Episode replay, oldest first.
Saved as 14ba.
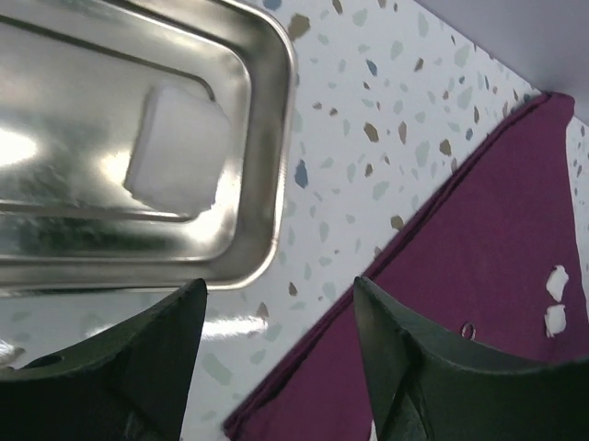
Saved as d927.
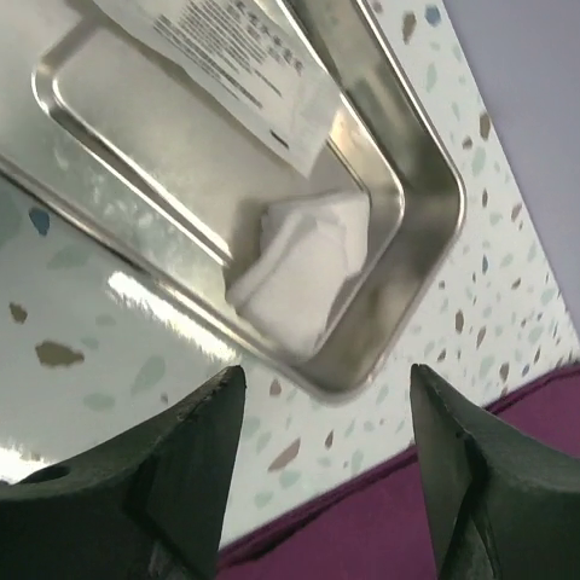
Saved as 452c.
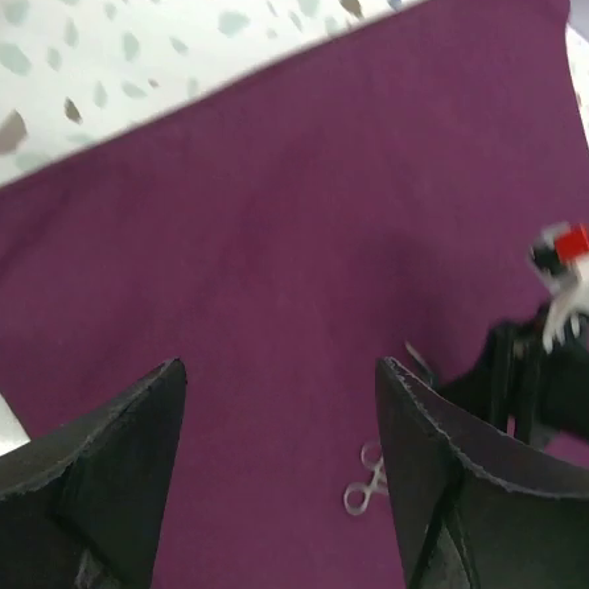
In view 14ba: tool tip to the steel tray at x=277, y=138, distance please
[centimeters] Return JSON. {"result_cm": 10.6}
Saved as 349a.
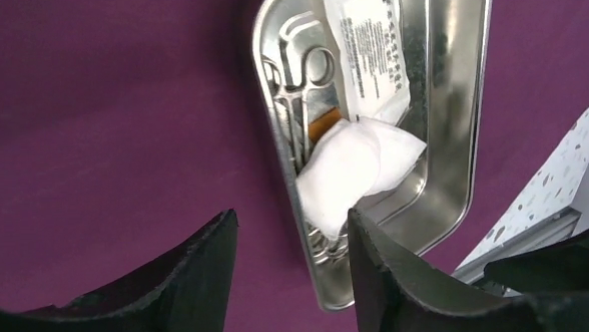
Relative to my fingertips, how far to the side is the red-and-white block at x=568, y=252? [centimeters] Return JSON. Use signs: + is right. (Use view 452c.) {"right_cm": 16.8}
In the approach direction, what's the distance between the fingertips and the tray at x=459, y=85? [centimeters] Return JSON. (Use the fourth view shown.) {"result_cm": 15.2}
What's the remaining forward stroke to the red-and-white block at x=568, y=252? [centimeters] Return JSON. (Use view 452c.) {"result_cm": 14.0}
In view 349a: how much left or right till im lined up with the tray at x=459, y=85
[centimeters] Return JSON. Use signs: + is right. {"right_cm": 11.9}
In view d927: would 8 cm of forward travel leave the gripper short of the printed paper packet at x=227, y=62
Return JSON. {"result": true}
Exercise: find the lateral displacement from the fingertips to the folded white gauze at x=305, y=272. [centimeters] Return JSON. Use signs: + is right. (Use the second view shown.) {"right_cm": -1.7}
